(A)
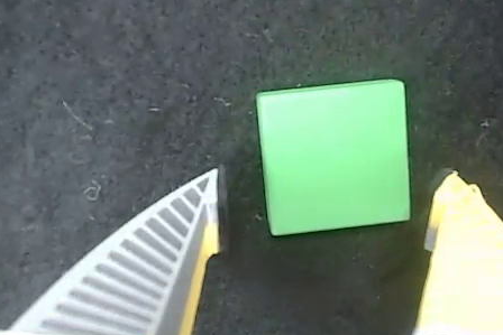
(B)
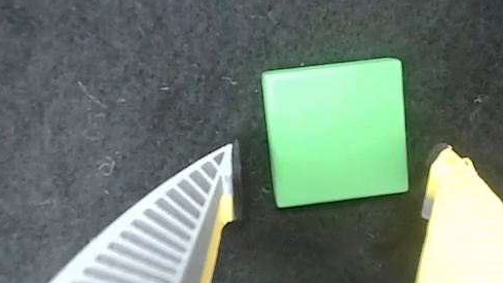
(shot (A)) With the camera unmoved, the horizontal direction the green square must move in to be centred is left.
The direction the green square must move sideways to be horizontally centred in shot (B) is left.
